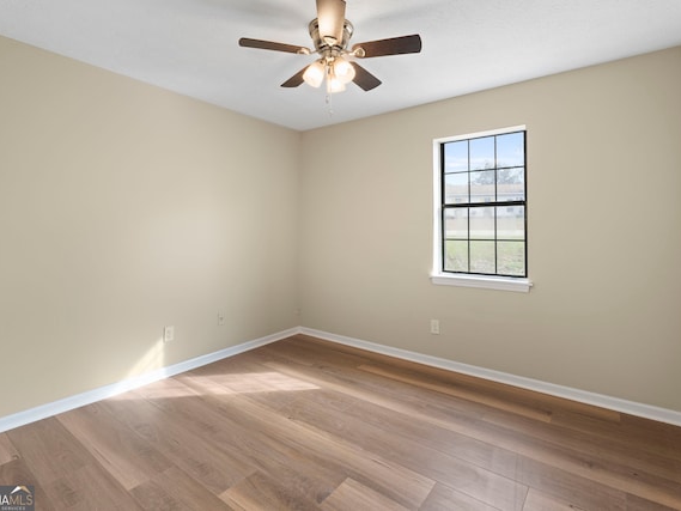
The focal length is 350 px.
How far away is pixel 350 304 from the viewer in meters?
4.00

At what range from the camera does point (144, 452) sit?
6.71ft

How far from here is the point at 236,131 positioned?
362 centimetres

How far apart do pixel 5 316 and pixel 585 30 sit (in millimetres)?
4068

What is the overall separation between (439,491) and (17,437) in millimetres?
2547

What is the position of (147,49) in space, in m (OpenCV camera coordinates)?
(-1.31, -1.40, 2.38)

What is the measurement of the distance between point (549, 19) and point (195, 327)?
3.57 meters

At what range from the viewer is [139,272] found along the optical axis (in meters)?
2.93

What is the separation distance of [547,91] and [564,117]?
257 mm

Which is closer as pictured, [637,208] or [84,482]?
[84,482]

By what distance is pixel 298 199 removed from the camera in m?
4.42

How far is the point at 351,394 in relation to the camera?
9.21ft

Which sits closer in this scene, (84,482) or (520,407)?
(84,482)

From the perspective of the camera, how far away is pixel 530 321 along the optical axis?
2.88 meters

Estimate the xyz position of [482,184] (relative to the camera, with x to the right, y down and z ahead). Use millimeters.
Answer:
(1309, -650, 3223)

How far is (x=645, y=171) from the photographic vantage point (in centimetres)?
241

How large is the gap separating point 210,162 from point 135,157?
0.68m

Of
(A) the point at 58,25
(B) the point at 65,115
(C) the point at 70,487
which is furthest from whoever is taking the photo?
(B) the point at 65,115

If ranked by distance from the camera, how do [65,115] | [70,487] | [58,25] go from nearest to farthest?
1. [70,487]
2. [58,25]
3. [65,115]

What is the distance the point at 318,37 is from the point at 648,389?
3.13m

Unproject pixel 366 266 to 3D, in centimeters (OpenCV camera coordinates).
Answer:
(29, 12, 386)

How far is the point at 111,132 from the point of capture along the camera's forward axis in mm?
2727

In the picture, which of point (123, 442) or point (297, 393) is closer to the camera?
point (123, 442)
